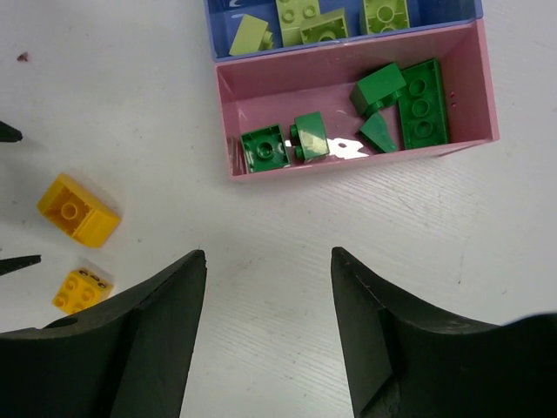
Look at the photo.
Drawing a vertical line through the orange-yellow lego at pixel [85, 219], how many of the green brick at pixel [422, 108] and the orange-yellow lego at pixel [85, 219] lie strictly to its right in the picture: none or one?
one

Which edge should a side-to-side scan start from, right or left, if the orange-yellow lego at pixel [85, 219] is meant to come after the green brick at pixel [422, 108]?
right

